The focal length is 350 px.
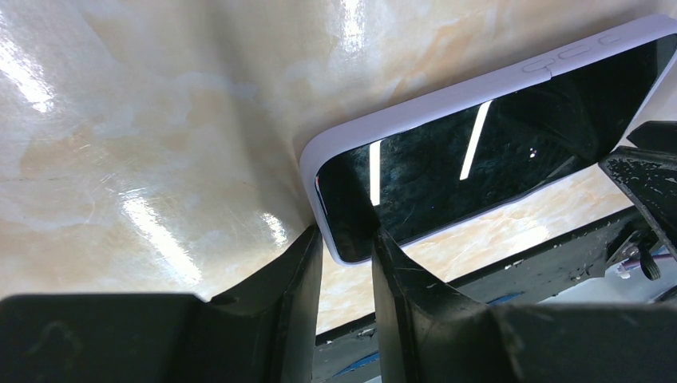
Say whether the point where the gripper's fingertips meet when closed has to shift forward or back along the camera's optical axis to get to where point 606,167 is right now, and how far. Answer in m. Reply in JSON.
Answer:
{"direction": "forward", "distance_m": 0.022}

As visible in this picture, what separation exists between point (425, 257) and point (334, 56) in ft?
0.476

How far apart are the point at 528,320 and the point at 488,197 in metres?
0.140

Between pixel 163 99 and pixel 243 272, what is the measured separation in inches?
3.43

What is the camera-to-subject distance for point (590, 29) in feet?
0.416

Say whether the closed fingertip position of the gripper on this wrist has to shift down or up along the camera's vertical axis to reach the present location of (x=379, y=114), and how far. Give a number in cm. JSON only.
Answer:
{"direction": "up", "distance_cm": 4.5}

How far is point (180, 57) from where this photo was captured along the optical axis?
83 mm

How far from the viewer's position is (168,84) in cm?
8.7

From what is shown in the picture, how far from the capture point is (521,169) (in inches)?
6.05

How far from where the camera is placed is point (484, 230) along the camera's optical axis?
21.2cm

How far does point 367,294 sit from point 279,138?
0.449ft

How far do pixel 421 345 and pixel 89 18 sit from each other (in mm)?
90

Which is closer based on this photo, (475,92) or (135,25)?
(135,25)

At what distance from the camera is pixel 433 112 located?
0.112 meters

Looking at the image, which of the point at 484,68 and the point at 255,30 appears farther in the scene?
the point at 484,68

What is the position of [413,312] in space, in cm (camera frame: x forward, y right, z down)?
(6.2, 1.3, 2.2)

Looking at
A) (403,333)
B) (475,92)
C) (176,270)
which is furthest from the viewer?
(176,270)

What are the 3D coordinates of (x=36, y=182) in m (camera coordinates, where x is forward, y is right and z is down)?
(0.091, -0.082, -0.002)

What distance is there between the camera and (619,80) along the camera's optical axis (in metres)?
0.130

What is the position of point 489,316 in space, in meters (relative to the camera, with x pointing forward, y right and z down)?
(0.033, 0.014, 0.012)

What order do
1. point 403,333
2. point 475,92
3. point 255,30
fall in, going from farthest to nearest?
point 475,92, point 255,30, point 403,333

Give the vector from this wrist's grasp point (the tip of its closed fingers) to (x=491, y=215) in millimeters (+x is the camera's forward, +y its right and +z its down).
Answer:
(52, 86, -5)

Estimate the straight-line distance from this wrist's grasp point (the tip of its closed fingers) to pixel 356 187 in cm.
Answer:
3.4

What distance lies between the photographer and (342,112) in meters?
0.112

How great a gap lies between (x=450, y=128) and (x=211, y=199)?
0.085m

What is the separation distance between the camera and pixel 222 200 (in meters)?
0.119

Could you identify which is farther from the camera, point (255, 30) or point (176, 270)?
point (176, 270)
